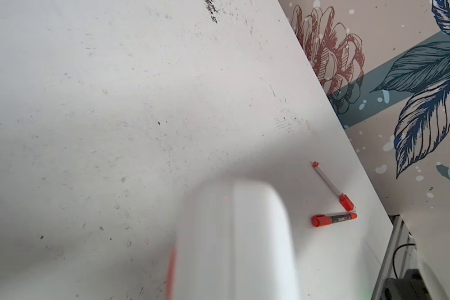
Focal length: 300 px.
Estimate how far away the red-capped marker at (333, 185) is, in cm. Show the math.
True size ~ 10.5 cm
Opposite edges: (314, 161), (352, 210)
Apparent size = sqrt((352 - 314)**2 + (210 - 161)**2) = 62 px
Distance from the camera = focal length * true size / apparent size = 300 * 10.5 / 62 = 50.8 cm
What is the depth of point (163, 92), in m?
0.331
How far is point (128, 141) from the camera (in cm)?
27.6
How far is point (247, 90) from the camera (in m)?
0.454
